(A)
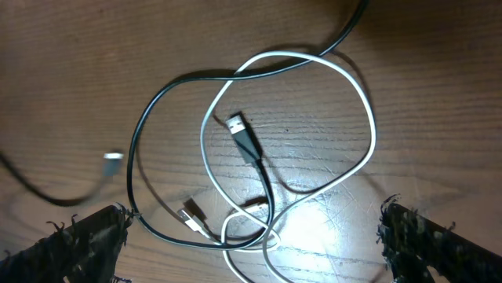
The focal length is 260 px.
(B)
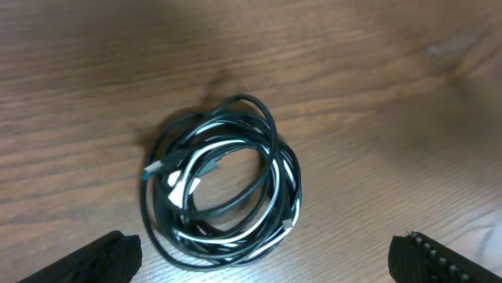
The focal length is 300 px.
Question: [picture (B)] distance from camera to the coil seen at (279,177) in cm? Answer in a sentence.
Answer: The coil seen at (279,177) is at a depth of 24 cm.

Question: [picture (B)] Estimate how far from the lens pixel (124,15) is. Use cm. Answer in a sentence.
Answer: Pixel (124,15) lies at roughly 24 cm from the camera.

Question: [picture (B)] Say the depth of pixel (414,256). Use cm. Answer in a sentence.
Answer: The camera is separated from pixel (414,256) by 9 cm.

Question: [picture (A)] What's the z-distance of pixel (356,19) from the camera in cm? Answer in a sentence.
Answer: The camera sees pixel (356,19) at a depth of 16 cm.

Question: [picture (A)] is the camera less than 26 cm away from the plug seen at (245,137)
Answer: yes

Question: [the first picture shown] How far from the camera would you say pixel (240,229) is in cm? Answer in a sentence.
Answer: The range from the camera to pixel (240,229) is 23 cm.

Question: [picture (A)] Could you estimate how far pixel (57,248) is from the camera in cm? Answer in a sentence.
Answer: The camera sees pixel (57,248) at a depth of 6 cm.

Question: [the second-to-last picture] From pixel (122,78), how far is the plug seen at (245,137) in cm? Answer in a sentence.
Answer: The Euclidean distance from pixel (122,78) to the plug seen at (245,137) measures 12 cm.

